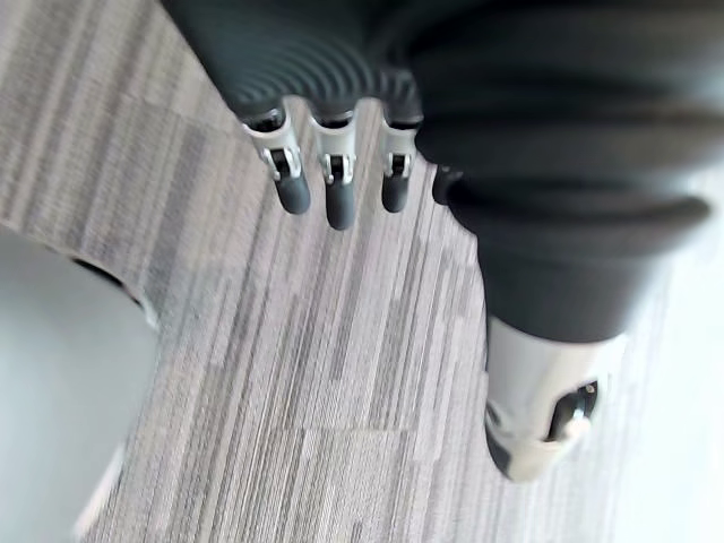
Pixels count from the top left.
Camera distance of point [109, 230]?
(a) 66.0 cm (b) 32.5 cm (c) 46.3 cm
(c) 46.3 cm
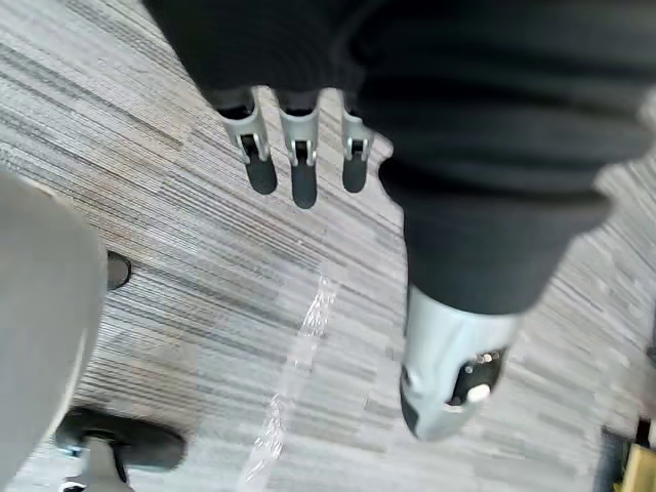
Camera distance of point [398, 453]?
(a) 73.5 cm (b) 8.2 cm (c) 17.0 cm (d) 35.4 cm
(a) 73.5 cm
